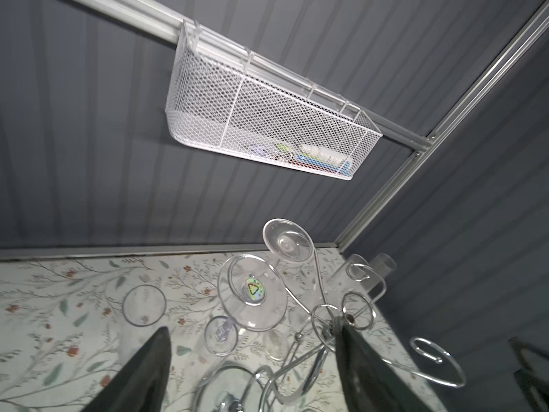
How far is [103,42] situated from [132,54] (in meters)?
0.036

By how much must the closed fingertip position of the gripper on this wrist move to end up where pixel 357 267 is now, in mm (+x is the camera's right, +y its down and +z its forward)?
(125, 31, 248)

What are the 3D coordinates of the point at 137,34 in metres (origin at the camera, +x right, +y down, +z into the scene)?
(-0.196, -0.228, 0.312)

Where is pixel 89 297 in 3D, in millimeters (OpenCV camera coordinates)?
(-369, 170, 424)

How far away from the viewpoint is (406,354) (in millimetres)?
729

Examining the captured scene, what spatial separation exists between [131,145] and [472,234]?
88.1cm

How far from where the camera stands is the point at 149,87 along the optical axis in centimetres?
35.9

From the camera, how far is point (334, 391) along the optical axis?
1.771 feet

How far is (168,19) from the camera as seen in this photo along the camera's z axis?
0.304m

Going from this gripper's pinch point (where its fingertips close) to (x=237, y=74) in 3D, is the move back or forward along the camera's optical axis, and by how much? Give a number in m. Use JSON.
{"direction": "forward", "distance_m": 0.187}

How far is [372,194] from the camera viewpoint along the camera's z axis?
0.887 metres

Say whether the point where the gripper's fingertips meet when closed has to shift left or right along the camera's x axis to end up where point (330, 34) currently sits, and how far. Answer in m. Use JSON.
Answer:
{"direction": "right", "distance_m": 0.109}

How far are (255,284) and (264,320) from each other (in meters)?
0.031

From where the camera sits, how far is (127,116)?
37.2cm

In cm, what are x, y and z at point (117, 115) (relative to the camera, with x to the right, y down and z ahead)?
(-26.5, -14.2, 36.5)

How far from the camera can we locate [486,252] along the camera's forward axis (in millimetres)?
670

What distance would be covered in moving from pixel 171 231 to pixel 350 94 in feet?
1.765

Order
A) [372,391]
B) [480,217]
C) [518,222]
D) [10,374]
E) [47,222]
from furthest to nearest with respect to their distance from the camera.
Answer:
1. [480,217]
2. [518,222]
3. [47,222]
4. [10,374]
5. [372,391]

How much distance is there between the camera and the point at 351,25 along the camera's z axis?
0.435 meters

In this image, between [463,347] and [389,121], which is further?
[463,347]

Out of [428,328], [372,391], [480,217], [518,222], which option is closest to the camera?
[372,391]

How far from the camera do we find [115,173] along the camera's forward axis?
42.7 centimetres

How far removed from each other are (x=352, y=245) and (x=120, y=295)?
843 mm

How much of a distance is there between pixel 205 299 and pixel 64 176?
37.1 centimetres

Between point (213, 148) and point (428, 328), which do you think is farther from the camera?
point (428, 328)

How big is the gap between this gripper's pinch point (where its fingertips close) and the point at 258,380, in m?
0.461

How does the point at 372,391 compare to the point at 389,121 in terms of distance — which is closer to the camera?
the point at 372,391
